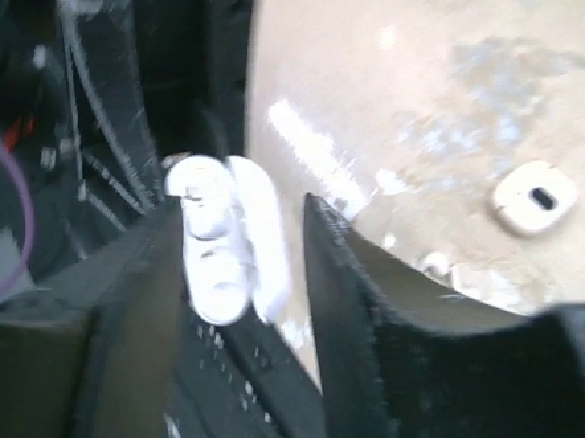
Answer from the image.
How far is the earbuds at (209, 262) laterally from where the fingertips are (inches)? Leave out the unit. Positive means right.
-0.5

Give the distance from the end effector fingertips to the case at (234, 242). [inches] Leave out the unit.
2.2

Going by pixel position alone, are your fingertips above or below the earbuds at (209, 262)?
above

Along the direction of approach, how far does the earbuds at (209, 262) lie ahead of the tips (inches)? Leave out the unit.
0.4

